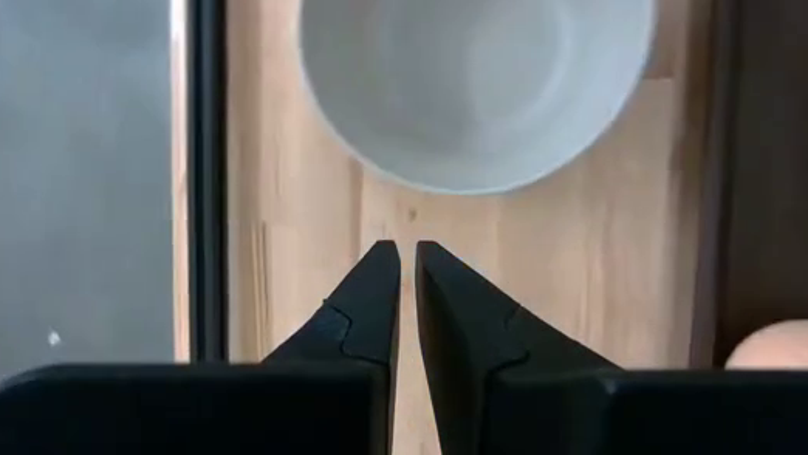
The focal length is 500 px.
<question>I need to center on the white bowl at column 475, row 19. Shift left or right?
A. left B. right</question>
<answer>B</answer>
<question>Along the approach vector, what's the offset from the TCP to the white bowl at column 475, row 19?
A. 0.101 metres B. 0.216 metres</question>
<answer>B</answer>
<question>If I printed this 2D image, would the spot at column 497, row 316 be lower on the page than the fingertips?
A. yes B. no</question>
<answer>A</answer>
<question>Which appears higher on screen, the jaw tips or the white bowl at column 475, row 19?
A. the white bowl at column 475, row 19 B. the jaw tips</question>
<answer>A</answer>
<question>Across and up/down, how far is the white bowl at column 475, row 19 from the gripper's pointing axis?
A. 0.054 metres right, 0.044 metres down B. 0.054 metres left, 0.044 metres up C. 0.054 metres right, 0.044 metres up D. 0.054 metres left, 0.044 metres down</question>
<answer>C</answer>
